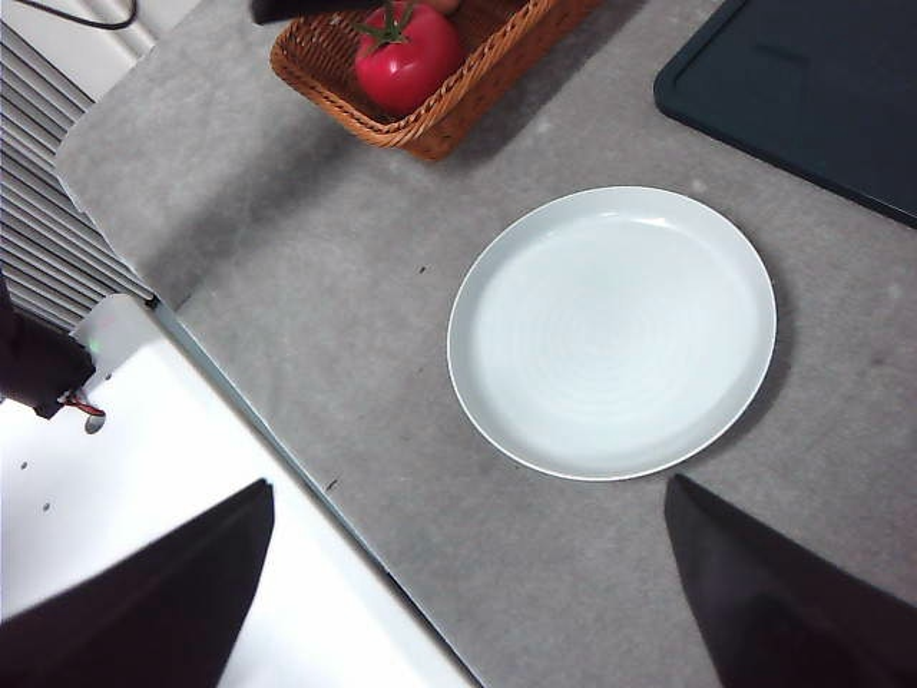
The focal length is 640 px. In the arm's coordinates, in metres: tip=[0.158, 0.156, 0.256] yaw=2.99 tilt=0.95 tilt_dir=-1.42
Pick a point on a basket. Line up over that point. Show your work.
Basket: at (431, 116)
Where the gripper would land: (651, 629)
Error right in the picture ≈ -0.090 m
Error up in the picture ≈ 0.305 m
Picture right, in the arm's axes = (cos(yaw), sin(yaw)) = (cos(2.99), sin(2.99)) = (-0.989, 0.151)
Picture up, in the arm's axes = (-sin(yaw), cos(yaw)) = (-0.151, -0.989)
Move = error right × picture right + error up × picture up = -0.090 × (-0.989, 0.151) + 0.305 × (-0.151, -0.989) = (0.043, -0.315) m
Goal = tip + move = (0.158, 0.156) + (0.043, -0.315) = (0.201, -0.159) m
Distance to move = √(0.043² + (-0.315)²) = 0.318 m
Lined up before moving (within 0.02 m)? 0.318 ≥ 0.02, so no
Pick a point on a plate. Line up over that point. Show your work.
Plate: at (612, 330)
Where the gripper would land: (651, 629)
Error right in the picture ≈ 0.001 m
Error up in the picture ≈ 0.160 m
Picture right, in the arm's axes = (cos(yaw), sin(yaw)) = (cos(2.99), sin(2.99)) = (-0.989, 0.151)
Picture up, in the arm's axes = (-sin(yaw), cos(yaw)) = (-0.151, -0.989)
Move = error right × picture right + error up × picture up = 0.001 × (-0.989, 0.151) + 0.160 × (-0.151, -0.989) = (-0.025, -0.158) m
Goal = tip + move = (0.158, 0.156) + (-0.025, -0.158) = (0.133, -0.002) m
Distance to move = √((-0.025)² + (-0.158)²) = 0.160 m
Lined up before moving (within 0.02 m)? 0.160 ≥ 0.02, so no
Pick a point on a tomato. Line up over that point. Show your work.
Tomato: at (409, 59)
Where the gripper would land: (651, 629)
Error right in the picture ≈ -0.105 m
Error up in the picture ≈ 0.357 m
Picture right, in the arm's axes = (cos(yaw), sin(yaw)) = (cos(2.99), sin(2.99)) = (-0.989, 0.151)
Picture up, in the arm's axes = (-sin(yaw), cos(yaw)) = (-0.151, -0.989)
Move = error right × picture right + error up × picture up = -0.105 × (-0.989, 0.151) + 0.357 × (-0.151, -0.989) = (0.050, -0.369) m
Goal = tip + move = (0.158, 0.156) + (0.050, -0.369) = (0.208, -0.213) m
Distance to move = √(0.050² + (-0.369)²) = 0.372 m
Lined up before moving (within 0.02 m)? 0.372 ≥ 0.02, so no
